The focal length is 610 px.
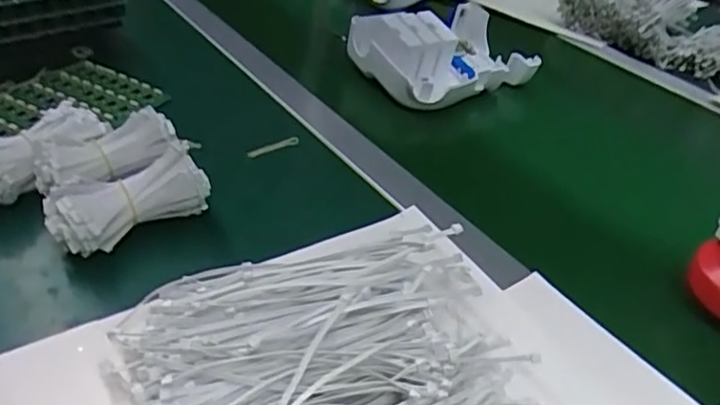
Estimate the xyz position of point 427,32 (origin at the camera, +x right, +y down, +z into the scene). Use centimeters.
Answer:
(7.3, -18.3, 66.2)

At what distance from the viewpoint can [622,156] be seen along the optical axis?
108.3cm

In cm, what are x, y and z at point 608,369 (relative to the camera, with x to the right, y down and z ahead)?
(15.4, 10.3, 37.7)

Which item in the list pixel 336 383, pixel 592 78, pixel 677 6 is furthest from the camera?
pixel 592 78

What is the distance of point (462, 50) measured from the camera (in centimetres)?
70.6

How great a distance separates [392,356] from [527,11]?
2.438ft

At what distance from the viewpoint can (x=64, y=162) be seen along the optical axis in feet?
1.446

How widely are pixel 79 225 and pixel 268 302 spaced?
138 millimetres

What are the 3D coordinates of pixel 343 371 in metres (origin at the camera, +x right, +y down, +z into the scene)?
(-0.009, 0.092, 0.333)

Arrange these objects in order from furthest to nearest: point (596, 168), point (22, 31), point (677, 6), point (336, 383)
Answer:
point (596, 168) → point (677, 6) → point (22, 31) → point (336, 383)

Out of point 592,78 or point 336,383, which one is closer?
point 336,383

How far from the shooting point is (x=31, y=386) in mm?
377

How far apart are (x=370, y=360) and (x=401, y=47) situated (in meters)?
0.383

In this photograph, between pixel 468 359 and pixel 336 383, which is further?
pixel 468 359

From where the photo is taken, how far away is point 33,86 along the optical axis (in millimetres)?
594

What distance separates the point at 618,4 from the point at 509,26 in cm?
16.6

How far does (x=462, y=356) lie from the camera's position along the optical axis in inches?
14.30

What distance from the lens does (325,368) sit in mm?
334

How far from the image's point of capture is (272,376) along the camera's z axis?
330 millimetres

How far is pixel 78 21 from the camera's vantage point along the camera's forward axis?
2.103 ft

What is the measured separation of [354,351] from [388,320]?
1.26 inches

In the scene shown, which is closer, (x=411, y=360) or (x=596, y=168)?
(x=411, y=360)

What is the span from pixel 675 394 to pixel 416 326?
6.24 inches
